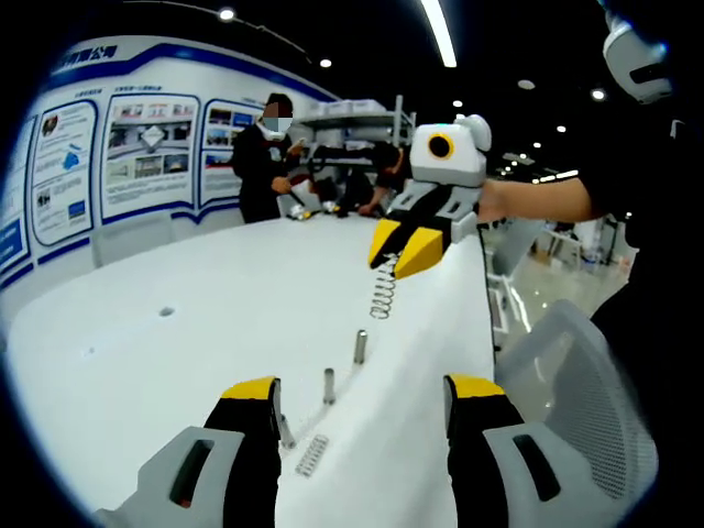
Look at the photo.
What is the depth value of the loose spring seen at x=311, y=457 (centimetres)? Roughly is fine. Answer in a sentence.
The distance between the lens and the loose spring seen at x=311, y=457 is 18 centimetres.

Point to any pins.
x=327, y=384

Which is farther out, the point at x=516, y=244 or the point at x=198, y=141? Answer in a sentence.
Between the point at x=516, y=244 and the point at x=198, y=141, the more distant from the lens is the point at x=198, y=141.

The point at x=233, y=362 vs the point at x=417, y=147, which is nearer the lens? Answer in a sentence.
Weighing the point at x=233, y=362 against the point at x=417, y=147 for camera distance, the nearer is the point at x=417, y=147.

